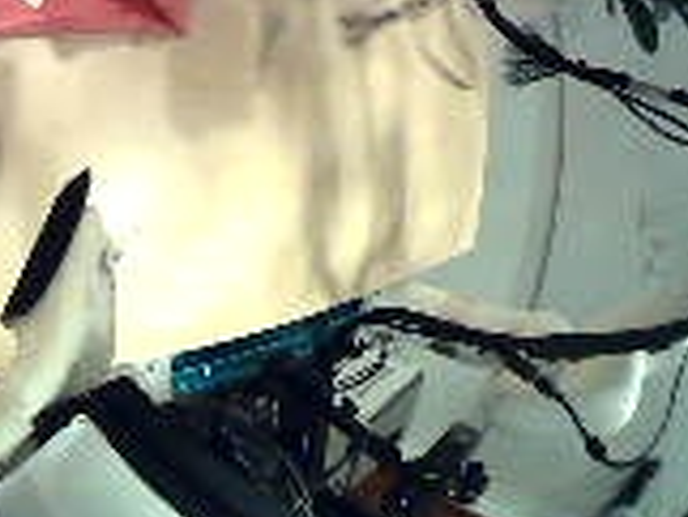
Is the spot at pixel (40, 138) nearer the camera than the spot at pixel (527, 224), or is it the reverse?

The spot at pixel (40, 138), it seems.

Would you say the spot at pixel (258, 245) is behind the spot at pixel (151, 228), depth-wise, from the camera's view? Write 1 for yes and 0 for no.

1

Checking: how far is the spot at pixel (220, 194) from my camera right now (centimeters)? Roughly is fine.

It's 25 centimetres away.

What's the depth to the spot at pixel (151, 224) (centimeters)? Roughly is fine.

Looks like 21 centimetres.

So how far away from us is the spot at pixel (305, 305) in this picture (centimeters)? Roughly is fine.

That's 38 centimetres.

